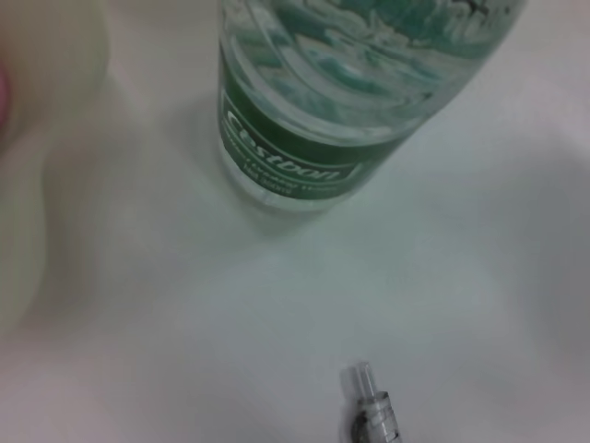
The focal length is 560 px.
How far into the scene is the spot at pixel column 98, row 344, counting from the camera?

0.193 metres.

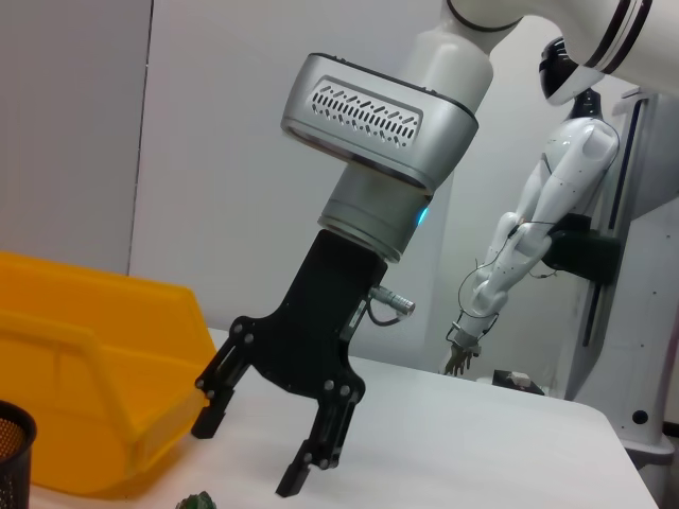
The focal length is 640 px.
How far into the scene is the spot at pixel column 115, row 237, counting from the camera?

0.820 metres.

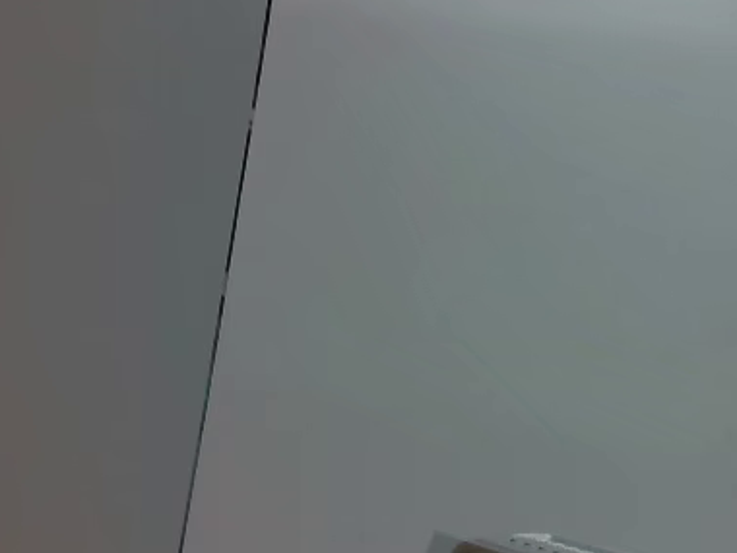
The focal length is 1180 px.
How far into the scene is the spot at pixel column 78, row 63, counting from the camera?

0.713 metres.

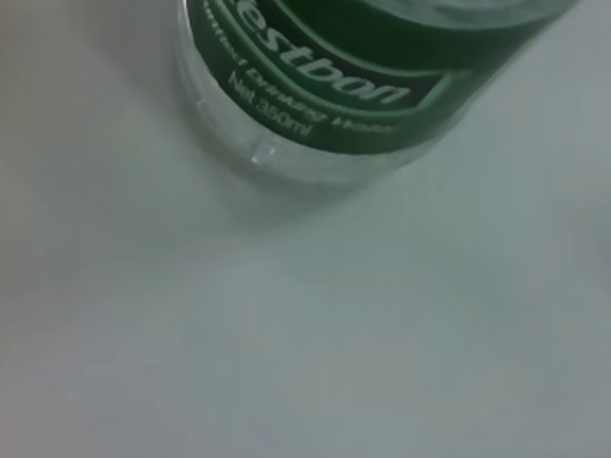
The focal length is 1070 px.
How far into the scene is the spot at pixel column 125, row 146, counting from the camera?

0.213 metres.

